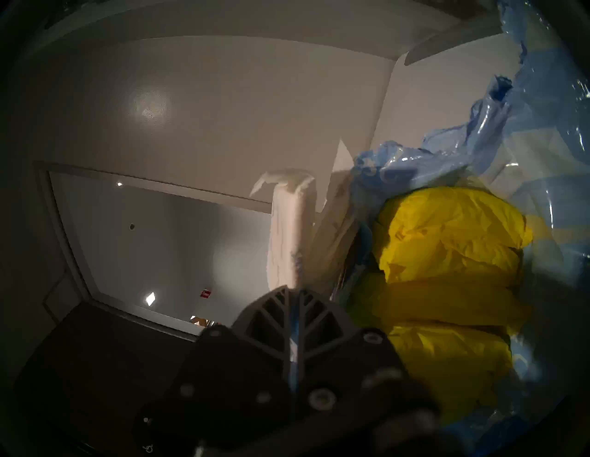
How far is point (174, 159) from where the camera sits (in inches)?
26.11

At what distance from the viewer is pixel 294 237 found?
0.122m

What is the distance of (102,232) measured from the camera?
1653 mm

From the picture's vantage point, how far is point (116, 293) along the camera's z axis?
1.933 m

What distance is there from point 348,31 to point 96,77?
78.7 centimetres

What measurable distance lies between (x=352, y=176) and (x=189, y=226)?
282.8 centimetres

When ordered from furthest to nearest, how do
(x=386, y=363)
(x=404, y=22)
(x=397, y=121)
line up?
(x=397, y=121) > (x=404, y=22) > (x=386, y=363)

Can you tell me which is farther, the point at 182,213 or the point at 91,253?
the point at 182,213

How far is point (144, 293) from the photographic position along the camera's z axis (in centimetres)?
233.4

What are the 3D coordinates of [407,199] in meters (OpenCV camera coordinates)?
(0.062, -0.016, 0.119)

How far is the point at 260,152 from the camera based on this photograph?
62.4cm

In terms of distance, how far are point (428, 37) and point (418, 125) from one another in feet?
0.480

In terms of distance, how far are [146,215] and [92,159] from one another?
1562mm

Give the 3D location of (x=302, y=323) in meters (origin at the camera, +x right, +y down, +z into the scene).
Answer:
(0.004, 0.039, 0.092)

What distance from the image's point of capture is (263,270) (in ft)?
9.432

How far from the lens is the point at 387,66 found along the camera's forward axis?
18.67 inches

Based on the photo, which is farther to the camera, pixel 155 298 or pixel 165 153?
pixel 155 298

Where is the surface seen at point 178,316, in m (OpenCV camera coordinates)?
(-1.705, 1.282, 3.138)

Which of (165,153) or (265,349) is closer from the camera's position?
(265,349)

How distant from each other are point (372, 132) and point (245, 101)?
0.343 meters

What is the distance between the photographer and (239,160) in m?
0.642

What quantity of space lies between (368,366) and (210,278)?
328.4 centimetres

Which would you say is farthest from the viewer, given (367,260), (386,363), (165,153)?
(165,153)
